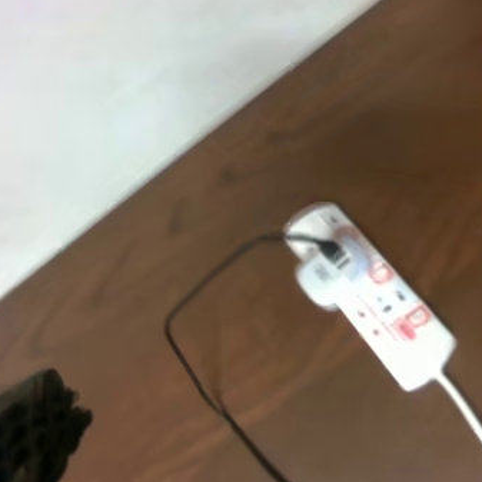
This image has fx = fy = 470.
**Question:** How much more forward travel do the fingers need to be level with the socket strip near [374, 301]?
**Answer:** 31.0 centimetres

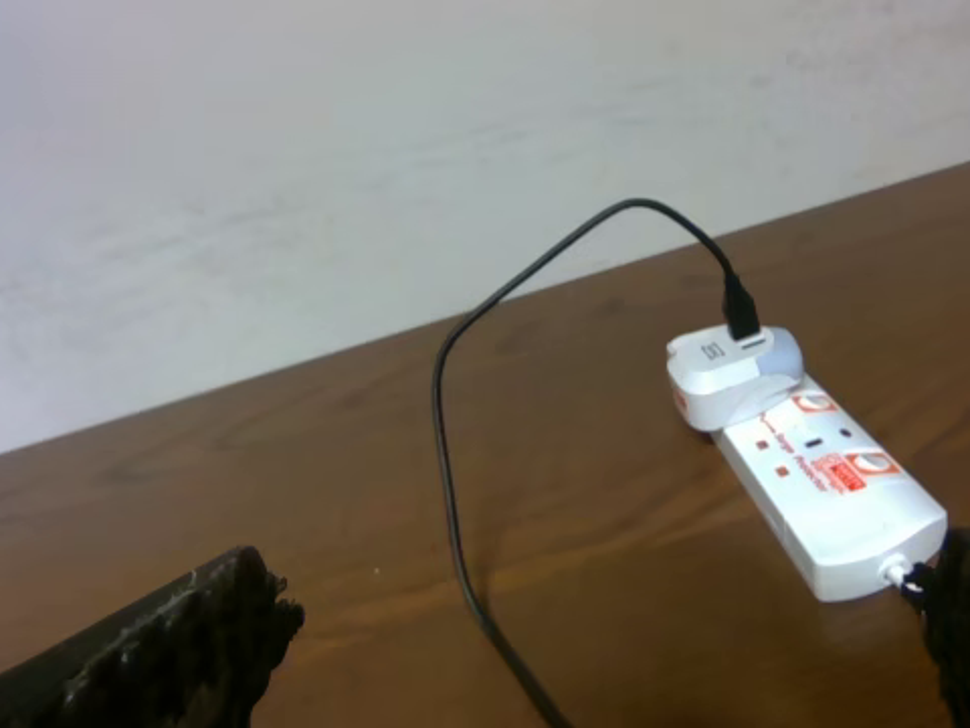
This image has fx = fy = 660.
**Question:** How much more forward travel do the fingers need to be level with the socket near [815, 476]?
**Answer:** 18.2 centimetres

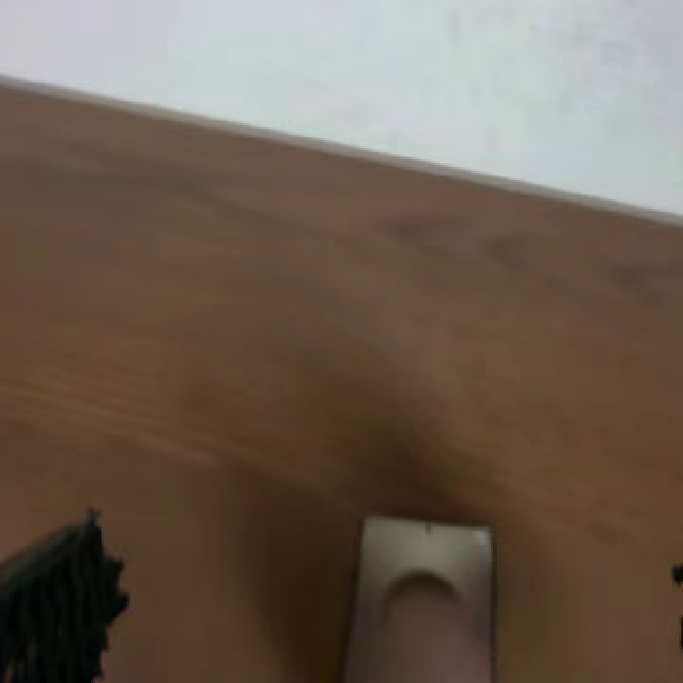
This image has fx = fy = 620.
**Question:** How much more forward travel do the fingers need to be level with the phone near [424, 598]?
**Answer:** 16.7 centimetres

